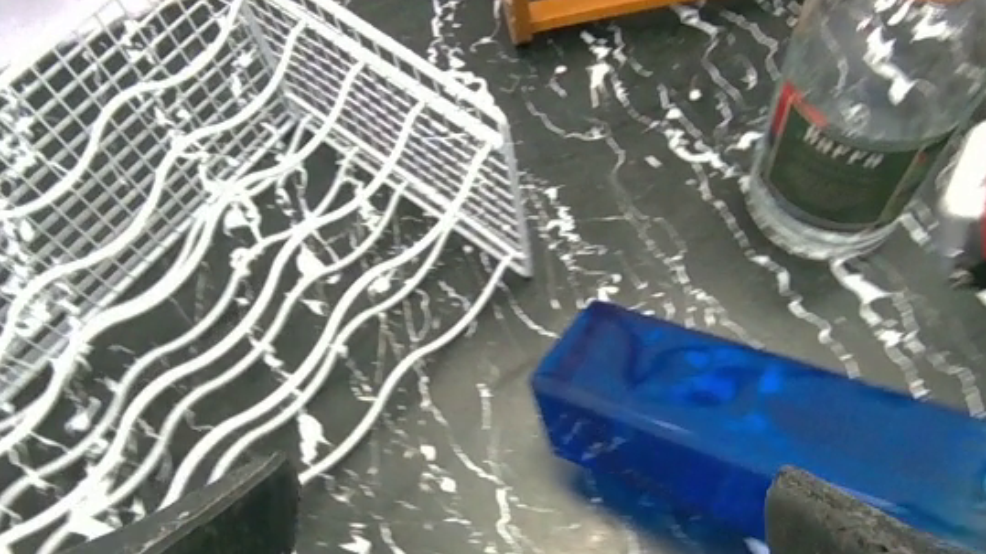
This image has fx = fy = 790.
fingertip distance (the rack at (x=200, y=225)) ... 40.6 centimetres.
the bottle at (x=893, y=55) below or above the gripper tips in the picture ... Above.
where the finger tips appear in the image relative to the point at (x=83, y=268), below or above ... Below.
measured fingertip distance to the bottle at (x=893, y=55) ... 29.1 centimetres.
